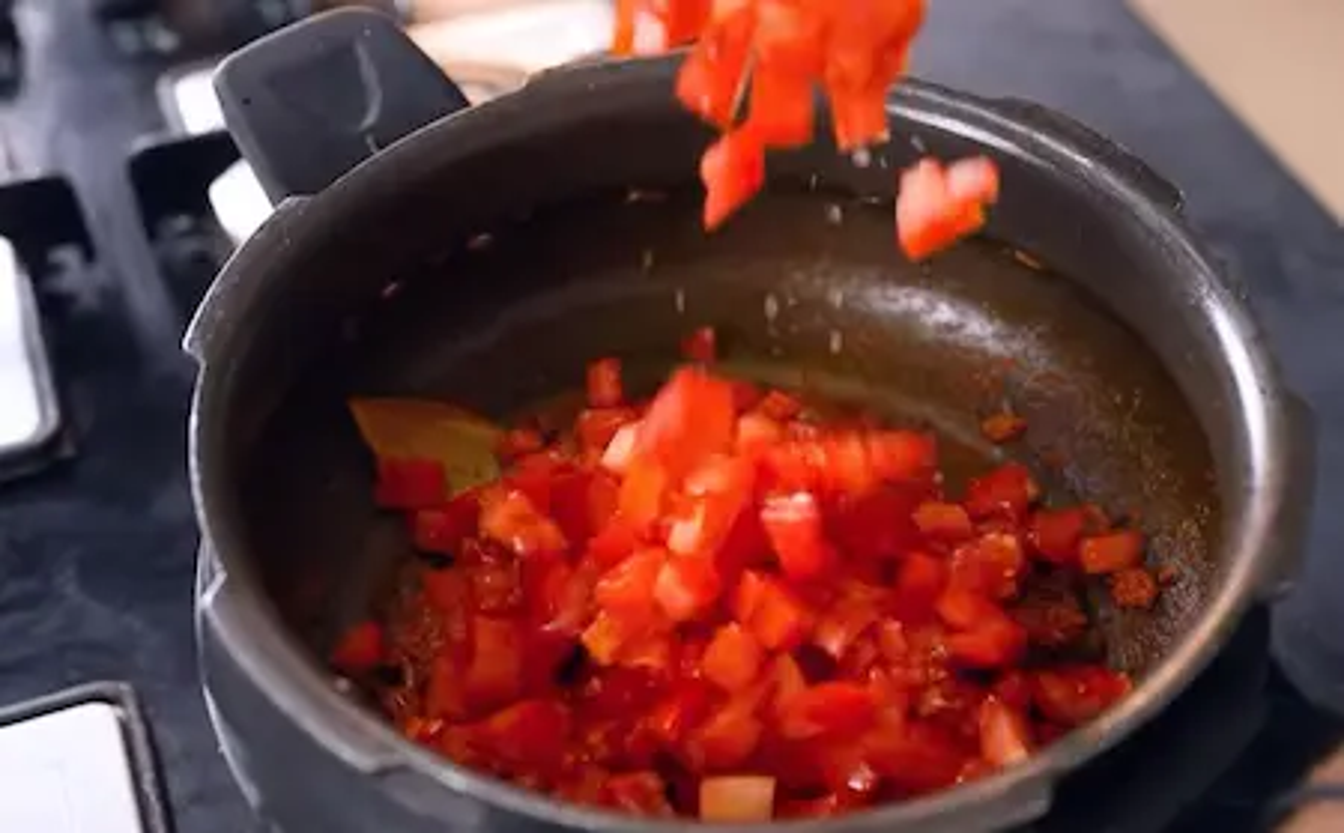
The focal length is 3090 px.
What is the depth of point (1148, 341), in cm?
52.3
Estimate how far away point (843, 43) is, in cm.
47.2
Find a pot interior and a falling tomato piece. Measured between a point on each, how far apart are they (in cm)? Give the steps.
Pot interior: pixel (781, 300), depth ≈ 57.1 cm
Falling tomato piece: pixel (942, 204), depth ≈ 52.2 cm
Offset in the image plane ≈ 2.9 cm
Depth offset = 57.1 - 52.2 = 4.9 cm
Total distance = √(offset in the image plane² + depth offset²) = √(2.9² + 4.9²) = 5.7 cm
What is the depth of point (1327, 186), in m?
0.62
